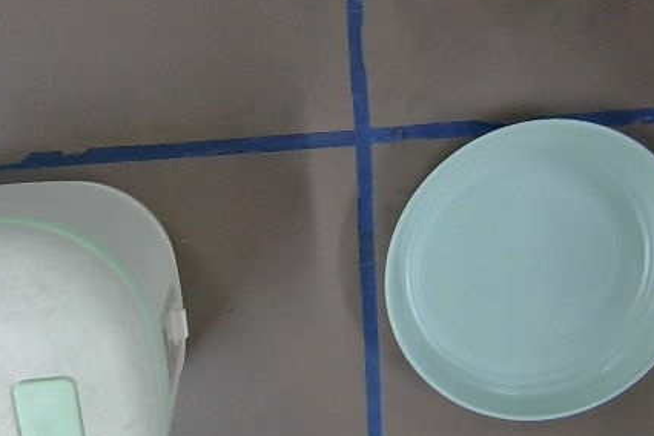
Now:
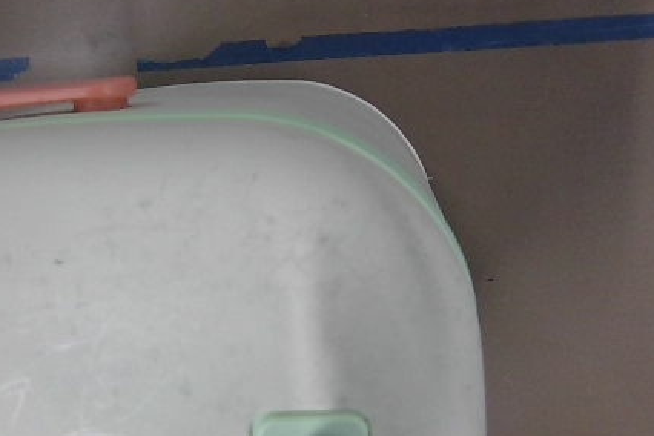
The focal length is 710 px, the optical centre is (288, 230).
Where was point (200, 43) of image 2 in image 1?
[16, 154]
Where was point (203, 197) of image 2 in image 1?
out of view
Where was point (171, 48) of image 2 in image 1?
out of view
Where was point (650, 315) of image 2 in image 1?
[338, 328]
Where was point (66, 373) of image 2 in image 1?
out of view
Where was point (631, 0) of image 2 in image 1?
[299, 124]
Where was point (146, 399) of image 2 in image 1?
out of view
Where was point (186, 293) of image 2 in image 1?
out of view
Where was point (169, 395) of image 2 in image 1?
out of view
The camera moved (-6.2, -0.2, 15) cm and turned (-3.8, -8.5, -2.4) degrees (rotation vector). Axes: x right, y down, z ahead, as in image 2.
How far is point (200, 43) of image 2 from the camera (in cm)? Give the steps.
Same point in image 1: (16, 154)
Lens distortion: small
Without the rotation = (16, 154) rotated by (3.8, 8.5, 2.4) degrees = (133, 101)
Shift in x = 133 − 200 = -67 px
Pixels from centre = 133 − 288 = -155 px
Depth = (focal length × move right − pixels from centre × move ahead) / shift = (710 × (-6.2) − (-155) × 15) / (-67) = (-4402 − (-2325)) / (-67) = -2077 / (-67) = 31.0 cm
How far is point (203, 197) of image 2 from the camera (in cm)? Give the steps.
Same point in image 1: out of view, so can't triangulate
Depth ≈ 14.5 cm
